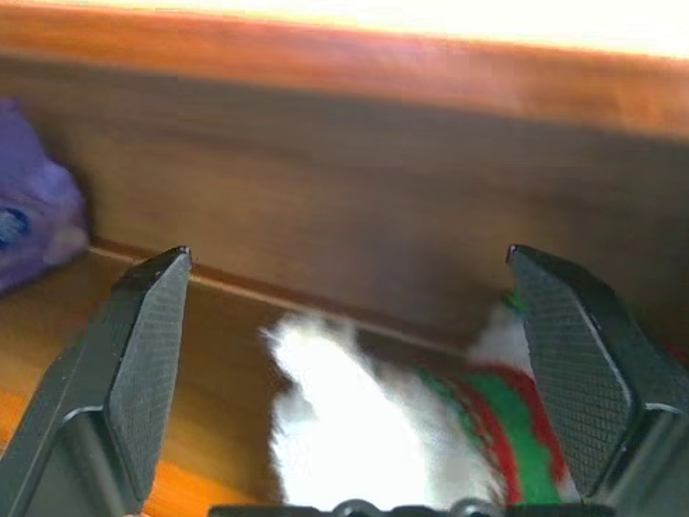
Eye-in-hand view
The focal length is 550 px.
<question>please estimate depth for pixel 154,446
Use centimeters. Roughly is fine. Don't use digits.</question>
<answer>eight centimetres</answer>
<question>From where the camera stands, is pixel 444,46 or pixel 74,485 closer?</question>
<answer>pixel 74,485</answer>
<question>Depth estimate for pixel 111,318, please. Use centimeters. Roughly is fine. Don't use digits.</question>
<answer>eight centimetres</answer>
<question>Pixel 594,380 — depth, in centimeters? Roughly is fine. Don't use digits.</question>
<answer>eight centimetres</answer>
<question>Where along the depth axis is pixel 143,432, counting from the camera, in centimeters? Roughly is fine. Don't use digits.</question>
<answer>eight centimetres</answer>
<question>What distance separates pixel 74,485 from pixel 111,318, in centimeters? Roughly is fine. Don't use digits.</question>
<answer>two centimetres</answer>
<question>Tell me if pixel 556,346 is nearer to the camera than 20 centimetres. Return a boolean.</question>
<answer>true</answer>
